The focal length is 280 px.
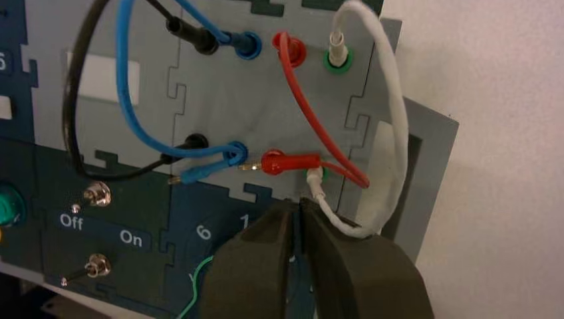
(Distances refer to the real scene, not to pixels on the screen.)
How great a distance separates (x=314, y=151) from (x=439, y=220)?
0.146 m

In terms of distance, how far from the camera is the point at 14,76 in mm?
173

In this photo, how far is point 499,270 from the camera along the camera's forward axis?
0.741ft

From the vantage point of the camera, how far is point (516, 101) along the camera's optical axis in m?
0.198

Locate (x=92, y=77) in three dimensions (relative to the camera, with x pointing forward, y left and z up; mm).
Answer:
(164, 110, 49)

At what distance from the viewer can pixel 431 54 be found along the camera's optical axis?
202mm

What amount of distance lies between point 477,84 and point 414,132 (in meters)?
0.109

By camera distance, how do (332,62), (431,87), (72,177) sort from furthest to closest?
(431,87)
(72,177)
(332,62)

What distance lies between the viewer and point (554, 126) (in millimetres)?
197

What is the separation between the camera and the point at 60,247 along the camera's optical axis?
0.197m

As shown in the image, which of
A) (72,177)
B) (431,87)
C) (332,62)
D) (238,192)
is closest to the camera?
(332,62)

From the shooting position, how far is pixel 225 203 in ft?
0.536

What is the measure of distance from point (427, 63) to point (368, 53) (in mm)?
100

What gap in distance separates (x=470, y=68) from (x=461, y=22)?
3.2cm

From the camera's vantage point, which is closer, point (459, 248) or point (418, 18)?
point (418, 18)

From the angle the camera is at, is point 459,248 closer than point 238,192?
No

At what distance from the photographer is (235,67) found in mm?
146

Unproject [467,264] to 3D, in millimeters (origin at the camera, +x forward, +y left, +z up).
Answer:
(230, -154, -86)

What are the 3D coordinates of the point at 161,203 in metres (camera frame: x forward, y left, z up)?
(0.172, 0.072, -0.026)

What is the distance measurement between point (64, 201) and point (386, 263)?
0.206 m

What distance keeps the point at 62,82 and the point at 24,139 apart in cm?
5.0

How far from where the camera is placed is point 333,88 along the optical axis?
0.139m

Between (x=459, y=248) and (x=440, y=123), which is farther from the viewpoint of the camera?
(x=459, y=248)
